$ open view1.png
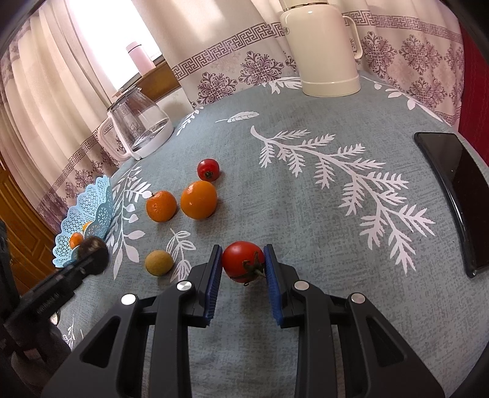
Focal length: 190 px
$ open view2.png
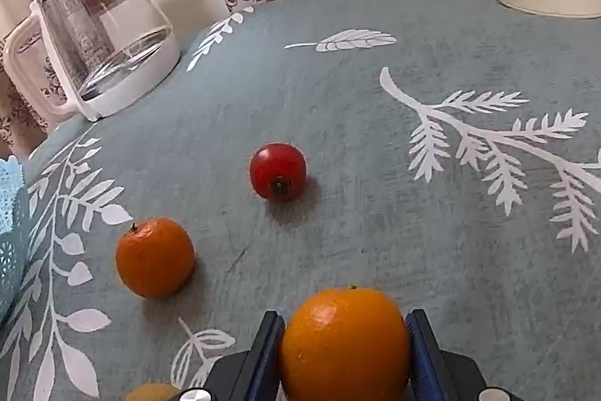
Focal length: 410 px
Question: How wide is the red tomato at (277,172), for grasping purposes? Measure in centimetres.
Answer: 2.9 cm

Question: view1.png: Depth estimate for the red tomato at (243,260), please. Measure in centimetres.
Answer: 10.8 cm

